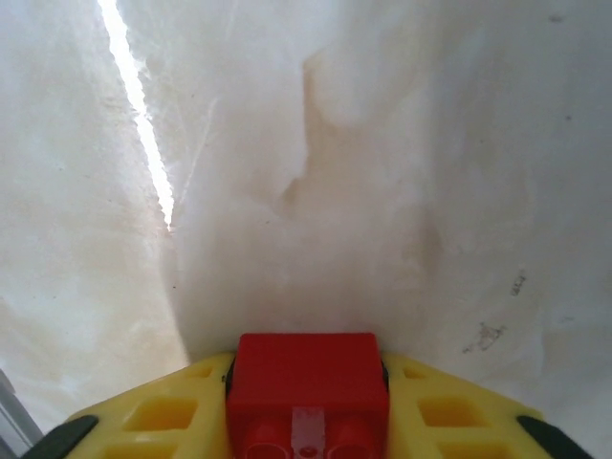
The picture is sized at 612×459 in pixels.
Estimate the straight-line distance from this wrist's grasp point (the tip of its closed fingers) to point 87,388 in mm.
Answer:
58

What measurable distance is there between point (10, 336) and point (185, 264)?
0.05 meters

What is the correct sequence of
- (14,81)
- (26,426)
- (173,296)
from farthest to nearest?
(26,426)
(173,296)
(14,81)

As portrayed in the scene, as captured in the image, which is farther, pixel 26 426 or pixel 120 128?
pixel 26 426

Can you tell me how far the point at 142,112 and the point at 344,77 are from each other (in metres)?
0.03

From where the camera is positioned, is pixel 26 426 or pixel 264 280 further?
pixel 26 426

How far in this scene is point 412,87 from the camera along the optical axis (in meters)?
0.06

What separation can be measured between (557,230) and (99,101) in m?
0.09

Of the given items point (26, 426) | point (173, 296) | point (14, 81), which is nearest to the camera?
point (14, 81)

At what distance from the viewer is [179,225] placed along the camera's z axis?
7.3 centimetres

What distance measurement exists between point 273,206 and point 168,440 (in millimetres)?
42

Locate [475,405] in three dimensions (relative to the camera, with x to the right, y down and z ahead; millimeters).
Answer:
(30, 30, 66)

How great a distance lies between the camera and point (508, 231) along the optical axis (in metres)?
0.07

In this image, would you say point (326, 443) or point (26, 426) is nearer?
point (326, 443)

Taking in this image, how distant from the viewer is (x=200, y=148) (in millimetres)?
66

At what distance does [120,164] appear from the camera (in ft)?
0.22

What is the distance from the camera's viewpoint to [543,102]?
0.204 feet

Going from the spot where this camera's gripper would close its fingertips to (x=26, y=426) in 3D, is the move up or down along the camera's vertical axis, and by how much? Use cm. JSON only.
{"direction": "down", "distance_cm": 3.0}

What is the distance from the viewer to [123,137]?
65 millimetres

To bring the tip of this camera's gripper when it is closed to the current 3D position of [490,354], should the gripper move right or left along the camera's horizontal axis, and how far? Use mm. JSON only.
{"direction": "right", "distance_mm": 44}

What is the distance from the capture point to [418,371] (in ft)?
0.26

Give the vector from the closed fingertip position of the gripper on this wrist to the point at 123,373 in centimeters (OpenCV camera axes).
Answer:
(-4.7, 0.0, 0.1)

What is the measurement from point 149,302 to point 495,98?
3.11 inches

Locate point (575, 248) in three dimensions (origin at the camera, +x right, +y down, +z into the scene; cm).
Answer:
(5.5, 0.3, 7.6)

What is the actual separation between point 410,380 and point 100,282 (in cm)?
6.8

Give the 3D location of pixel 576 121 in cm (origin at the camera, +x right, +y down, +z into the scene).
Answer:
(4.6, -1.9, 6.4)

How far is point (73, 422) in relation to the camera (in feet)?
0.20
